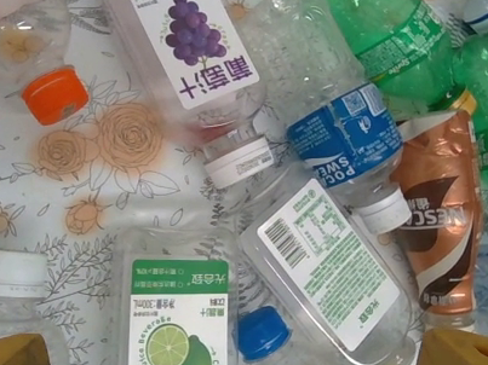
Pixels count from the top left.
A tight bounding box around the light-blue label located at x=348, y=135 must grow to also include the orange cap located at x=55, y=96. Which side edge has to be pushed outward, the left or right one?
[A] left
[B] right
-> [A] left
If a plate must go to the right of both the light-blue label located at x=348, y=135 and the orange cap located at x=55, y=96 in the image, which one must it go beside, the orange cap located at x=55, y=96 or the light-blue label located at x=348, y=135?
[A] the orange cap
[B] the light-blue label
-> [B] the light-blue label
